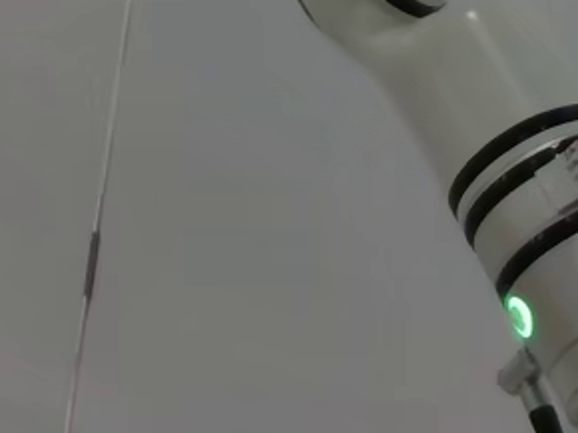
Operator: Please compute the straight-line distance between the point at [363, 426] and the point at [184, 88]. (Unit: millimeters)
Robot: 252 mm
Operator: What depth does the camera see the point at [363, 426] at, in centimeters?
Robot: 80.0 cm
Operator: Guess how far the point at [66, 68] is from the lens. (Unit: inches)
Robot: 28.0 in
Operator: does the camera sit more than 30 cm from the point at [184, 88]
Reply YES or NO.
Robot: YES
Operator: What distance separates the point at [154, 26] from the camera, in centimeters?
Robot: 72.5 cm
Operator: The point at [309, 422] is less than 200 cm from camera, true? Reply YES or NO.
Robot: YES
